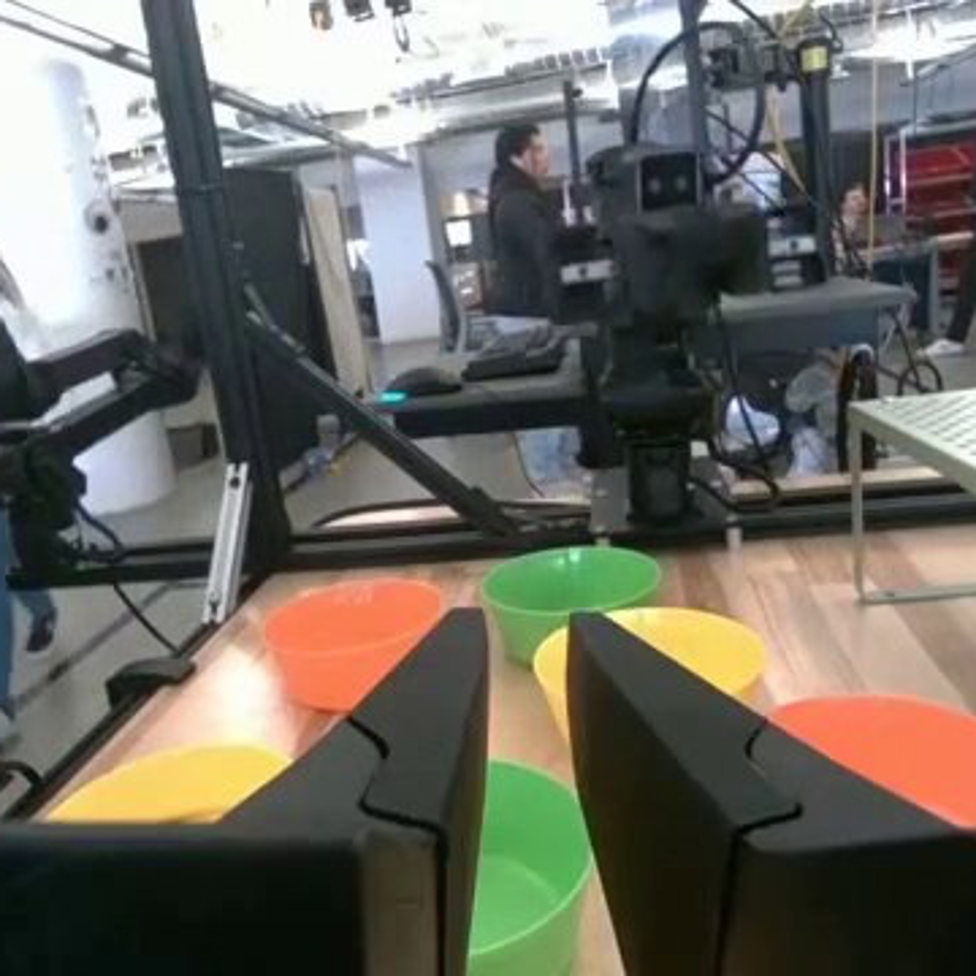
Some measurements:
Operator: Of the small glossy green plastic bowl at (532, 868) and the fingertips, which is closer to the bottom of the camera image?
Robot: the small glossy green plastic bowl at (532, 868)
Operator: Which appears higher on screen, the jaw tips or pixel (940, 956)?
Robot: the jaw tips
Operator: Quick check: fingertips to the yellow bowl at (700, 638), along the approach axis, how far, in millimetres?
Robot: 343 millimetres
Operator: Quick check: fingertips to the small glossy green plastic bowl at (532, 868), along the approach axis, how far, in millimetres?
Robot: 198 millimetres
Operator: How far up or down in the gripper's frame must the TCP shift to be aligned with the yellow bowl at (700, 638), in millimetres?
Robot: down: 196 millimetres
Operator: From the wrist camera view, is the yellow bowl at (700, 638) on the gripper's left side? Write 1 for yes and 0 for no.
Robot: 0
